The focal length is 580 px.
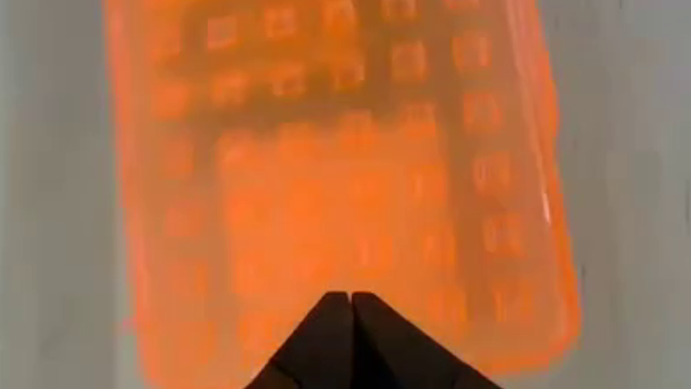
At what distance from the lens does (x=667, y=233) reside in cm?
21.3

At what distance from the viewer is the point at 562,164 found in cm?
21.7

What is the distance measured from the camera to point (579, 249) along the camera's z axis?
21.2 centimetres

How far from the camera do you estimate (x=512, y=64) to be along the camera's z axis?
0.215m

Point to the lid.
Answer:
(329, 127)

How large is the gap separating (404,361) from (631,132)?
0.582 feet

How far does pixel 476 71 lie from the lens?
213 millimetres

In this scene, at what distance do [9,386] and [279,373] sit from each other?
195mm

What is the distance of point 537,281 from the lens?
20.9 centimetres

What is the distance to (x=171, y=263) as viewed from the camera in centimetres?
21.3

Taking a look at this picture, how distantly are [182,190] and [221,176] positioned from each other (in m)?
0.016

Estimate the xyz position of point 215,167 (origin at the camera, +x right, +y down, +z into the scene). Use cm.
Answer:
(-4.9, -1.0, 21.3)

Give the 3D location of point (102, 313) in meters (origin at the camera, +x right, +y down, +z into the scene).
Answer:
(-0.095, 0.046, 0.214)

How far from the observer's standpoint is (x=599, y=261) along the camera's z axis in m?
0.212

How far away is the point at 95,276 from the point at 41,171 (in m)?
0.048
